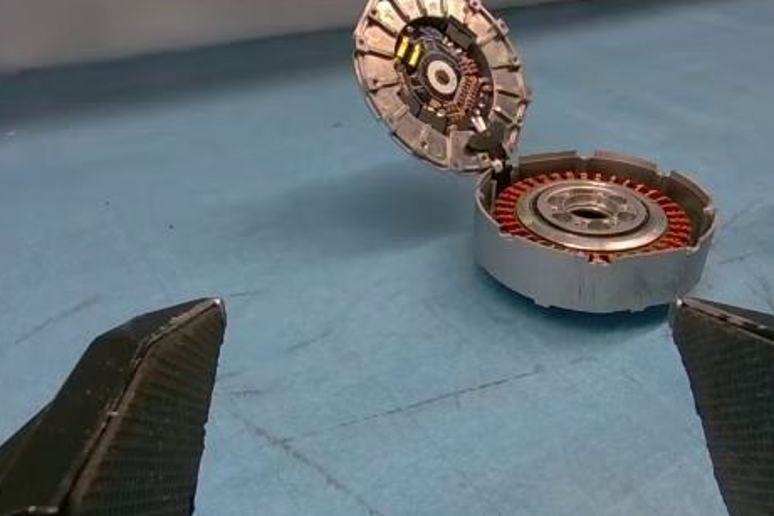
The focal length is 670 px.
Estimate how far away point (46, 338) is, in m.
0.251
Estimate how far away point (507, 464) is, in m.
0.201
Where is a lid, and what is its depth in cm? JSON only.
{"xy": [437, 69], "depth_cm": 29.9}
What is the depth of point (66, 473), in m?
0.063
